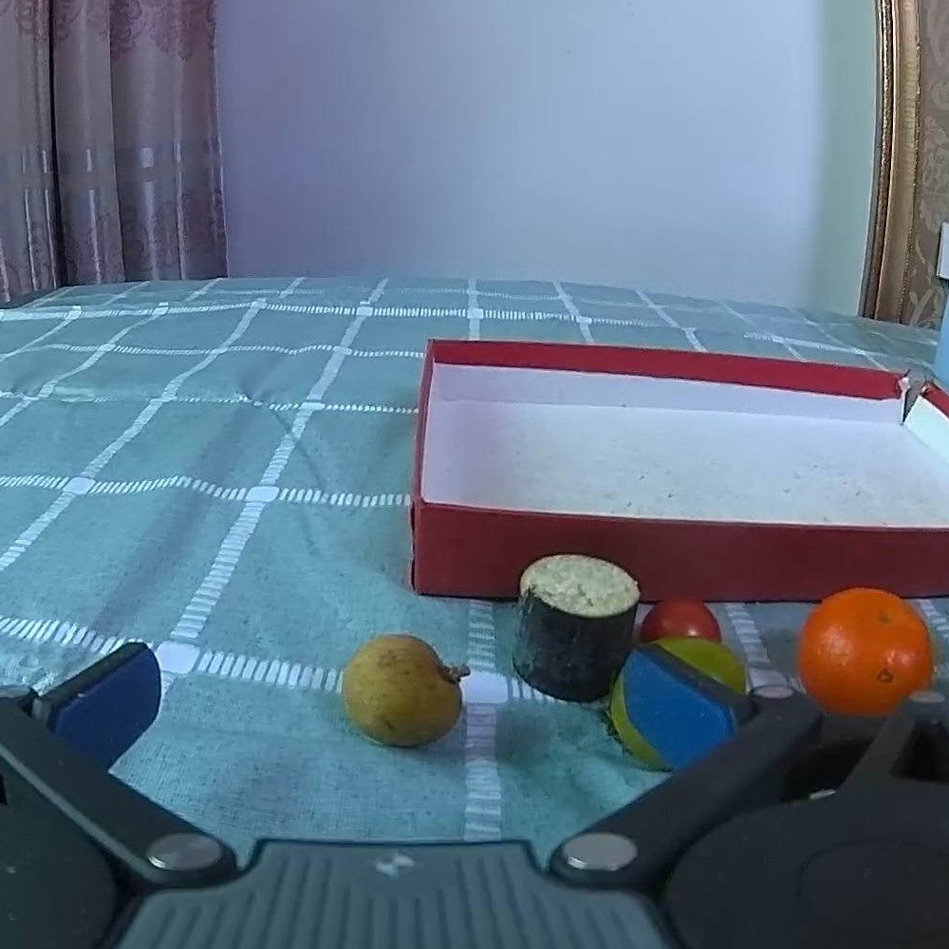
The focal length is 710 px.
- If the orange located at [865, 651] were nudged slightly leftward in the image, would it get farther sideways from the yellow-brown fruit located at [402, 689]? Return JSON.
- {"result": "no"}
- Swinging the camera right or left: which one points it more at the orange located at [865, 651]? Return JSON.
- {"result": "right"}
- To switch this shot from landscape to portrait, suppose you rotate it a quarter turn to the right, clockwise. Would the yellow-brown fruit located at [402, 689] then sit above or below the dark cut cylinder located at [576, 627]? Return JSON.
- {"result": "above"}
